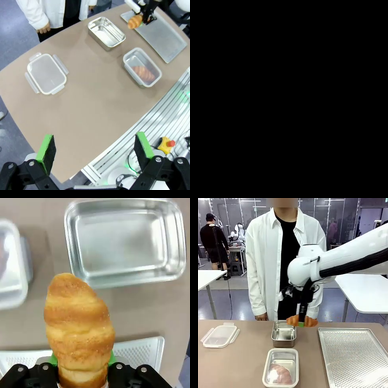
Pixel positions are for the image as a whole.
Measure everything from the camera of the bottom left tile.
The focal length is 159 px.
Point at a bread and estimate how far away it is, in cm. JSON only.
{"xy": [78, 343], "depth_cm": 9.7}
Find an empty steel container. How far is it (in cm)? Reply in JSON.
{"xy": [126, 239], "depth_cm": 25.5}
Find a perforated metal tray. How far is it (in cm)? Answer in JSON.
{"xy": [139, 352], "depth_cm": 33.2}
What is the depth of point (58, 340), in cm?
10.0
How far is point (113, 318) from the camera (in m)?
0.307
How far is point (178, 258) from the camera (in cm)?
22.5
